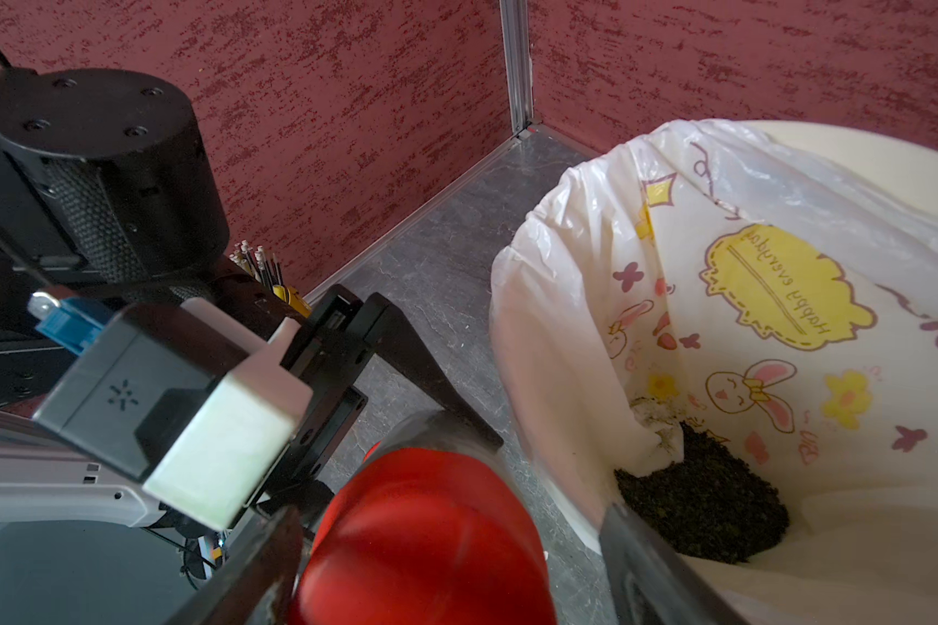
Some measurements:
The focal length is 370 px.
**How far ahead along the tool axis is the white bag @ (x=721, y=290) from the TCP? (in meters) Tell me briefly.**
About 0.189 m along the axis.

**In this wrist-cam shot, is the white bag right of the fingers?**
yes

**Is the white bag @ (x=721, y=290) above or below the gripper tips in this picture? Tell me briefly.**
In the picture, the white bag @ (x=721, y=290) is above the gripper tips.

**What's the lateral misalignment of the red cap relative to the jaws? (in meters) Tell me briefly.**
Roughly 0.005 m left for the red cap.

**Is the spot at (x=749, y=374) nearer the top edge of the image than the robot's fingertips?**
Yes.

